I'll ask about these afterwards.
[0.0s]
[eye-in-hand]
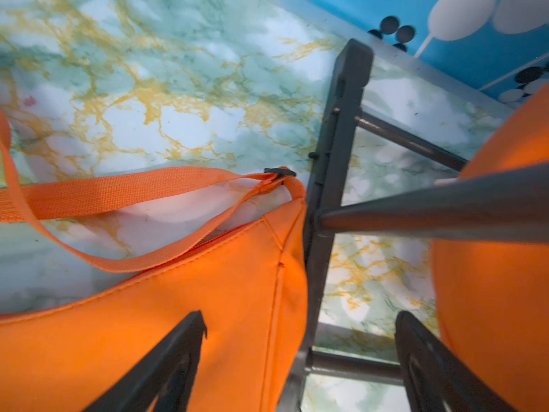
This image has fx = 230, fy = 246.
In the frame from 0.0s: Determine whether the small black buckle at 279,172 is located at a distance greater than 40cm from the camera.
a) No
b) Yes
a
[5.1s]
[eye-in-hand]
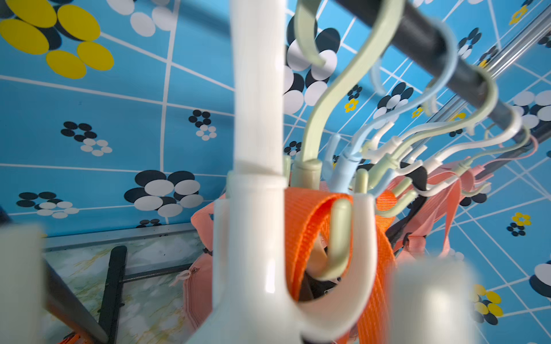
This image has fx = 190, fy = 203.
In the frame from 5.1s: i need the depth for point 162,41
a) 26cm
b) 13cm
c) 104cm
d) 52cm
a
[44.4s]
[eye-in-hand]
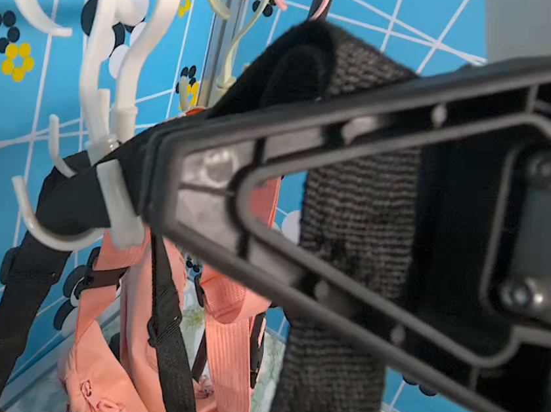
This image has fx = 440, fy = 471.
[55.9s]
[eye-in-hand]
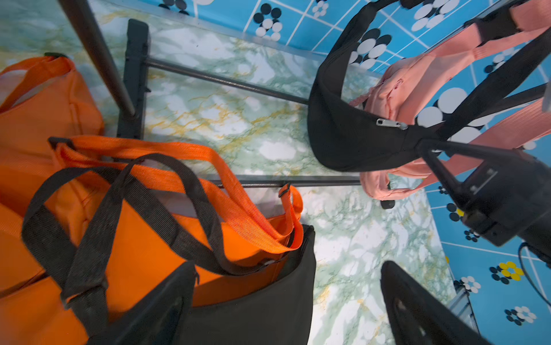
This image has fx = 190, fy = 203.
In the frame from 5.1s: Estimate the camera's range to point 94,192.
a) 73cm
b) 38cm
b
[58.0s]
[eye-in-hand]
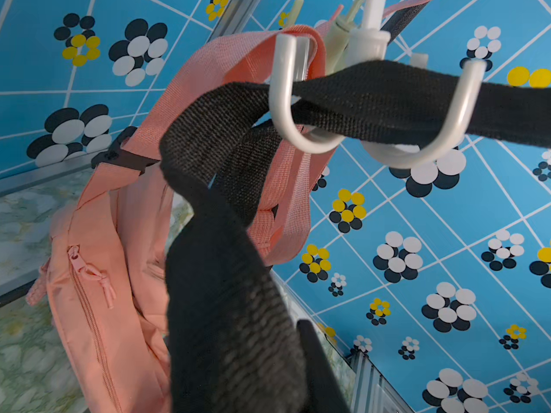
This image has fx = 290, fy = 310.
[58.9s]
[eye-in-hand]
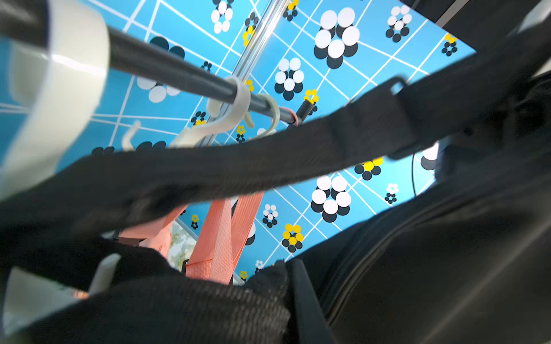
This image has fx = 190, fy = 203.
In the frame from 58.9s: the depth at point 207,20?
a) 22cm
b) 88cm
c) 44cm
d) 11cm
c
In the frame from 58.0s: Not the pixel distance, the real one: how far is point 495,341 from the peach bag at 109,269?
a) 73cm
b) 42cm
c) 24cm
a
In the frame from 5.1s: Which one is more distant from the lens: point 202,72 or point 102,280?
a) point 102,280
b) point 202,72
a
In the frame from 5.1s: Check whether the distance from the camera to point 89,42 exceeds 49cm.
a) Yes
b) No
b
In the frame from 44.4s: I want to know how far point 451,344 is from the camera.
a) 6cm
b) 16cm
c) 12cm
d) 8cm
d
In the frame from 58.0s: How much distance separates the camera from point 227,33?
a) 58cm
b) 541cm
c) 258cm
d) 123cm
a
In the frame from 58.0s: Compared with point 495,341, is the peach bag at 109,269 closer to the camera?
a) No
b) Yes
b
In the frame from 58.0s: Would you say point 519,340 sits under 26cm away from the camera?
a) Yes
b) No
b
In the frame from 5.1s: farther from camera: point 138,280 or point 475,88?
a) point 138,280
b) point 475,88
a
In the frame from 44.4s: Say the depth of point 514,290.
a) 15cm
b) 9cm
b
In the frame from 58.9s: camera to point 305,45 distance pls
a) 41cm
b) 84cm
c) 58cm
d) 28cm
c
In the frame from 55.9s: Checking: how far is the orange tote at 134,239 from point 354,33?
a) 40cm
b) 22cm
a
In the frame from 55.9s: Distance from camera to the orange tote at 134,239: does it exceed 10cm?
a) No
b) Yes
b
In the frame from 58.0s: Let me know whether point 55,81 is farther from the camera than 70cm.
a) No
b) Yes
a
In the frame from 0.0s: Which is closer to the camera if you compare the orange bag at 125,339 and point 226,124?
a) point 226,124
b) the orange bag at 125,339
b
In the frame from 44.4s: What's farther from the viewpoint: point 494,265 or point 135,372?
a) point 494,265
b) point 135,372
b
